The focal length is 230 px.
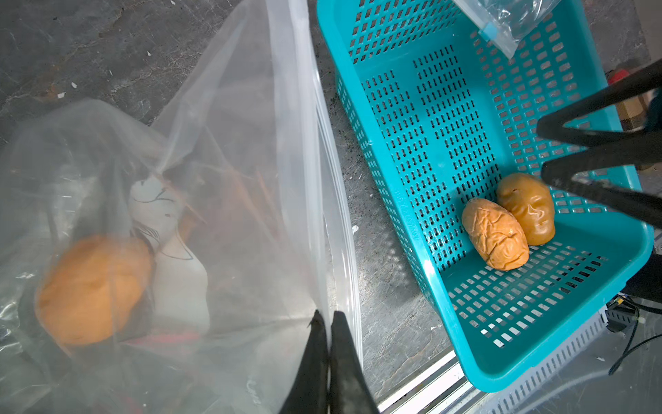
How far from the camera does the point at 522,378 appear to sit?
337 millimetres

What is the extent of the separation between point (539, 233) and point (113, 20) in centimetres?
51.9

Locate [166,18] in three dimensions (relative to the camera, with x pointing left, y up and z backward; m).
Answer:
(0.173, 0.177, -0.243)

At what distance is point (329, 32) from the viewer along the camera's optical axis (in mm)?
172

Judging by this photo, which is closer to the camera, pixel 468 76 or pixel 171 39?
pixel 171 39

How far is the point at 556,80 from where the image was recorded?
258 mm

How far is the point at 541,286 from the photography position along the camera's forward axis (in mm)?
254

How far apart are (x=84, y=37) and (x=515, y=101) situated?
487 mm

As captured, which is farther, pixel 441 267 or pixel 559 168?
pixel 441 267

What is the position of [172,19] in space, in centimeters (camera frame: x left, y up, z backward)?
(16.7, 17.6, -24.4)

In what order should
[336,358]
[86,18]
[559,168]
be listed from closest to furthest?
1. [336,358]
2. [559,168]
3. [86,18]

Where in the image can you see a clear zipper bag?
(221, 150)

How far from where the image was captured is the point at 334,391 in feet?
0.206

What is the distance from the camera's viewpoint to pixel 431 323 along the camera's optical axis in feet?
1.004

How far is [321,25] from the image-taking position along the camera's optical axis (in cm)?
17.2

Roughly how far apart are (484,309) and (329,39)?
298 millimetres

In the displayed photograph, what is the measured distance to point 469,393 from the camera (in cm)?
31.6

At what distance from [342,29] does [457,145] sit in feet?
0.679
